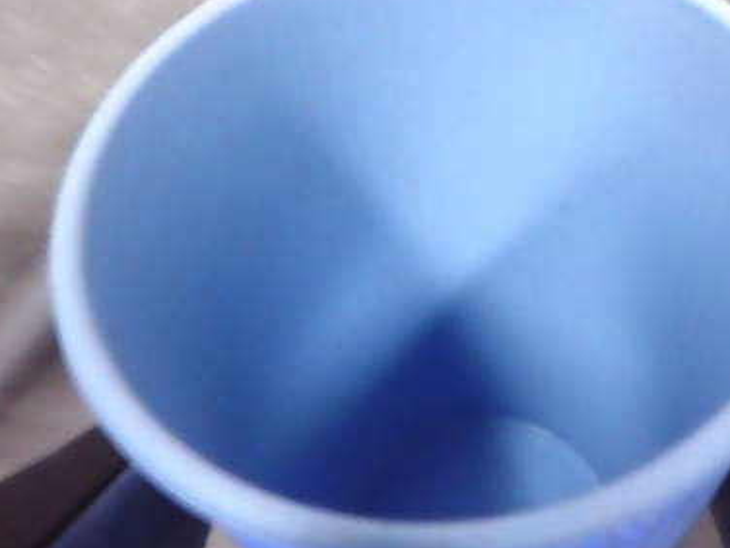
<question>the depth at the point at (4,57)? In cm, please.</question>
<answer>47cm</answer>
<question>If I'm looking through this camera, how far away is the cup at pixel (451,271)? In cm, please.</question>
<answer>15cm</answer>
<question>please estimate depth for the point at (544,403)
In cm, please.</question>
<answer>16cm</answer>
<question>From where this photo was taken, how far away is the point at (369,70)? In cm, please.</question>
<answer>12cm</answer>
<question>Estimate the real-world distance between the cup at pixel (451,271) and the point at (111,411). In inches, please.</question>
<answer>3in</answer>
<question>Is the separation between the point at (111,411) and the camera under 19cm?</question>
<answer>Yes</answer>
